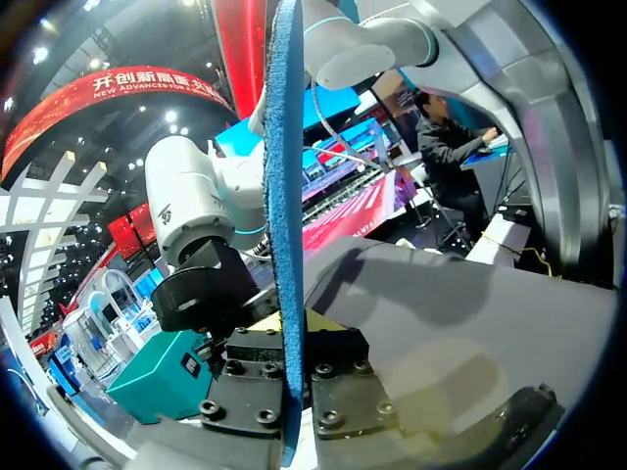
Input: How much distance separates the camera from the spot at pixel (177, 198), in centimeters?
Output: approximately 19cm
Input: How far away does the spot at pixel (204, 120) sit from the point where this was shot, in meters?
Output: approximately 4.63m
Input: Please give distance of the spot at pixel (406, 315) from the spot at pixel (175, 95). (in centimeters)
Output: approximately 532cm
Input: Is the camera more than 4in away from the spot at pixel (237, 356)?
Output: no
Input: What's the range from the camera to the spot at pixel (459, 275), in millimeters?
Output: approximately 278mm
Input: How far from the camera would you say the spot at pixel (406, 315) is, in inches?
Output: approximately 12in
